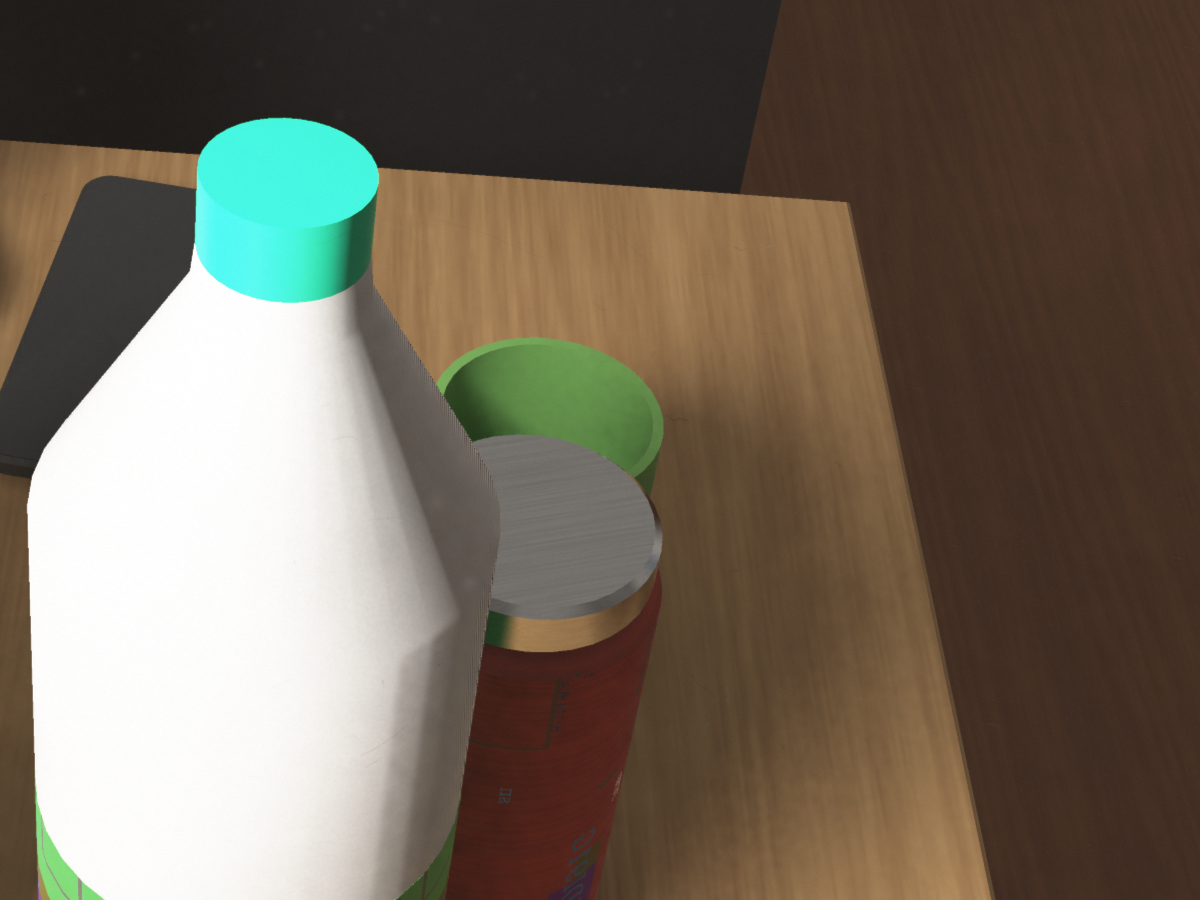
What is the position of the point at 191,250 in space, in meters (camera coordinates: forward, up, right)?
(0.871, 0.069, -0.142)

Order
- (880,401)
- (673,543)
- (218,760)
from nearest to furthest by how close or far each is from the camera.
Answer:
(218,760)
(673,543)
(880,401)

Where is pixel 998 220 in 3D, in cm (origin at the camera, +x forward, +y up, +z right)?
(210.2, 19.3, 33.4)

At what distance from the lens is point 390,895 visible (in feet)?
1.644

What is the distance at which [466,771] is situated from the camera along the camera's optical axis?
60.4 cm

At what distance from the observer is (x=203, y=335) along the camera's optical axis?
1.397 feet

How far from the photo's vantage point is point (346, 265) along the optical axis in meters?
0.418

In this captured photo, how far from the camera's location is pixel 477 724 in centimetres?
59.1

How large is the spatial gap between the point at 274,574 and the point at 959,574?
139.0cm

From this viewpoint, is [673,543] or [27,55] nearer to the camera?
[673,543]

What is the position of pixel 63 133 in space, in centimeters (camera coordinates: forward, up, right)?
(119.6, 15.1, -25.6)

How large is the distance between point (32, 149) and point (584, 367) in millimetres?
291

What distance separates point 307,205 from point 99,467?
0.067 metres

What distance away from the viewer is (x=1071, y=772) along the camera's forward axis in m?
1.663

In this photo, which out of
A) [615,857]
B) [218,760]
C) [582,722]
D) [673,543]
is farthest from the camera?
[673,543]

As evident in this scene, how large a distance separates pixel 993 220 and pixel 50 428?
1.410 meters

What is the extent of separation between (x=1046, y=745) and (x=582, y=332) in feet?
2.911

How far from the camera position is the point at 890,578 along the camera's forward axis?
2.661 feet

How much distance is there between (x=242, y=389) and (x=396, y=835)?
0.108 metres

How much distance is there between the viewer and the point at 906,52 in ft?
7.445

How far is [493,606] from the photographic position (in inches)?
22.40

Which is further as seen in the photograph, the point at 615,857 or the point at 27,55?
the point at 27,55

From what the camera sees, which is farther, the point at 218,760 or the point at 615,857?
the point at 615,857
